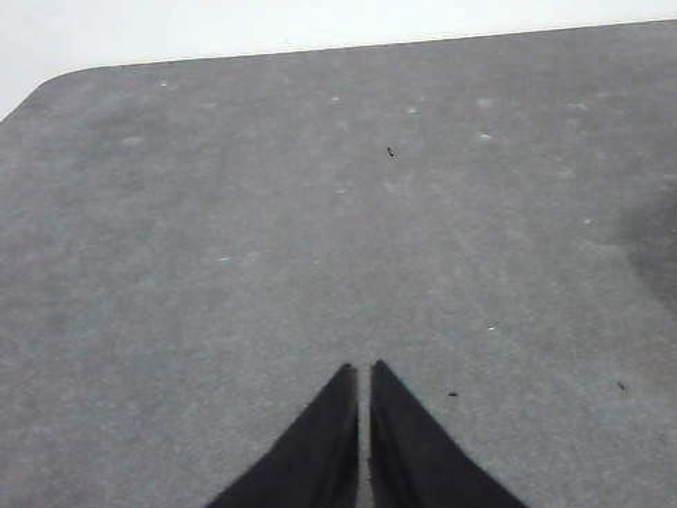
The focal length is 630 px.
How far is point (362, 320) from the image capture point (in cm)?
31.8

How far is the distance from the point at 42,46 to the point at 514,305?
58.7cm

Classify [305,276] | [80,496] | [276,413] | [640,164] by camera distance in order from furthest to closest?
1. [640,164]
2. [305,276]
3. [276,413]
4. [80,496]

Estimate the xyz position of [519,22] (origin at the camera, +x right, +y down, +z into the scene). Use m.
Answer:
(0.201, -0.257, 0.684)

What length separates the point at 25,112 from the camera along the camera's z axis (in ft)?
1.98

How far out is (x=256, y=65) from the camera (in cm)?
66.9

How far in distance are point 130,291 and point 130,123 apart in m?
0.26

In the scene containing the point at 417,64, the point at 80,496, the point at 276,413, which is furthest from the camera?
the point at 417,64

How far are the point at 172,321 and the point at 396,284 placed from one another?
0.12 meters

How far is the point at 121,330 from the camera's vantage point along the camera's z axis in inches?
12.89

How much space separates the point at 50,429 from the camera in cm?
27.7

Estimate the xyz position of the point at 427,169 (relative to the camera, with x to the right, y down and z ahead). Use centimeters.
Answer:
(6.4, -6.1, 44.6)

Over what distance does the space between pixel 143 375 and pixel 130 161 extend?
240 mm

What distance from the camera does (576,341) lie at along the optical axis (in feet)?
0.96

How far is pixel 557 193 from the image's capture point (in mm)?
404

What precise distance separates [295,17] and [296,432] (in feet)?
2.09

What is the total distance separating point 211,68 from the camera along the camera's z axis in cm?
67.1

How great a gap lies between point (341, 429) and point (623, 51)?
0.64 m

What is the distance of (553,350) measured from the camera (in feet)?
0.95

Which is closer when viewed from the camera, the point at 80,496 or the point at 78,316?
the point at 80,496

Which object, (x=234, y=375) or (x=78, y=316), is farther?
(x=78, y=316)

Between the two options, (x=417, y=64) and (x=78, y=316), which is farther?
(x=417, y=64)

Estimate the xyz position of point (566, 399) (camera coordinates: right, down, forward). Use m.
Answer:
(0.096, 0.061, 0.265)
